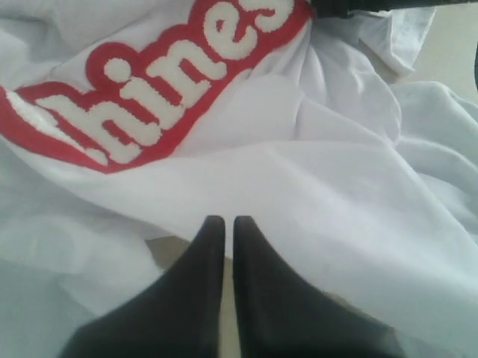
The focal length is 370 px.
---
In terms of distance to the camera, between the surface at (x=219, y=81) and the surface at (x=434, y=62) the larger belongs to the surface at (x=434, y=62).
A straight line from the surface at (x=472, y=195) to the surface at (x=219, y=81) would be 0.21 m long.
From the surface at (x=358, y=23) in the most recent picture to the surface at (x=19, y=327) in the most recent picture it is 0.33 m.
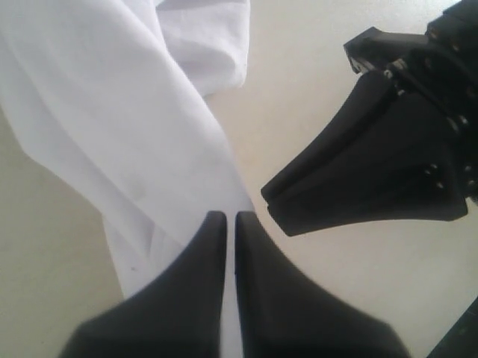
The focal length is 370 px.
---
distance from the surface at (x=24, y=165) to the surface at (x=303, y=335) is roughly 0.19 m
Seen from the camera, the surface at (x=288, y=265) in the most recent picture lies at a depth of 0.09 m.
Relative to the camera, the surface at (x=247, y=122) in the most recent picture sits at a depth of 0.26 m.
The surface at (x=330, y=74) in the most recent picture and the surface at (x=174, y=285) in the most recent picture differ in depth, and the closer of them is the surface at (x=174, y=285) in the most recent picture.
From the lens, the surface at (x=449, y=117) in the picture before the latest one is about 0.30 m away.
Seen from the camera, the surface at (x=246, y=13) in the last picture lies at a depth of 0.24 m.
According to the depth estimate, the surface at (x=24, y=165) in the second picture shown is 0.20 m from the camera.
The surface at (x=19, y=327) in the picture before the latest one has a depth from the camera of 0.21 m.
